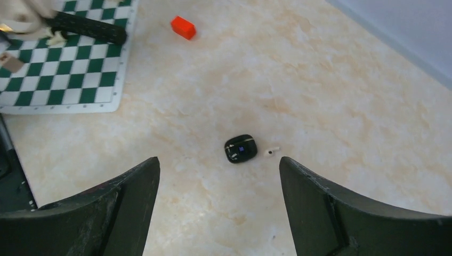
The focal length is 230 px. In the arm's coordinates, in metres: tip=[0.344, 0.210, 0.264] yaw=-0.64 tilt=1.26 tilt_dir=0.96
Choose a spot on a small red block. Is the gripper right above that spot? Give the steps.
Small red block: pixel (184, 29)
Going straight down, the gripper lands at: (235, 199)
Error right in the picture ≈ -0.100 m
Error up in the picture ≈ 0.339 m
Picture right, in the arm's axes = (cos(yaw), sin(yaw)) = (cos(-0.64), sin(-0.64)) = (0.802, -0.597)
Picture up, in the arm's axes = (-sin(yaw), cos(yaw)) = (0.597, 0.802)
Move = error right · picture right + error up · picture up = -0.100 · (0.802, -0.597) + 0.339 · (0.597, 0.802) = (0.122, 0.332) m
Goal = tip + move = (0.344, 0.210) + (0.122, 0.332) = (0.466, 0.542) m
Length of the move = √(0.122² + 0.332²) = 0.354 m
Lined up (within 0.02 m)? 0.354 ≥ 0.02, so no
